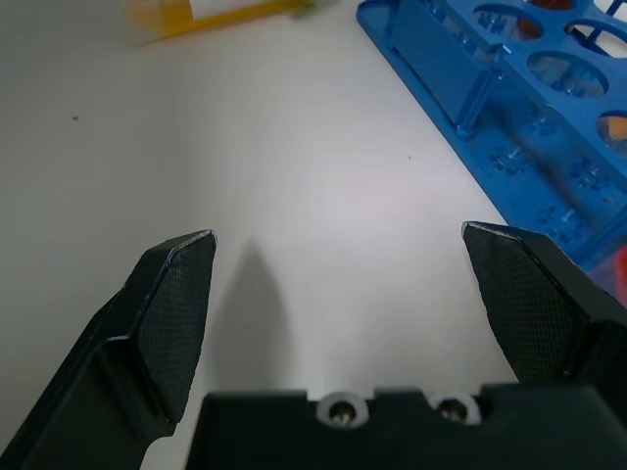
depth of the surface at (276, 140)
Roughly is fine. 15cm
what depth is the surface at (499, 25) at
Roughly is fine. 16cm
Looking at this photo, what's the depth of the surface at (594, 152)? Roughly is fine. 11cm
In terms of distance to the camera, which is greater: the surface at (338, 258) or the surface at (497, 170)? The surface at (497, 170)
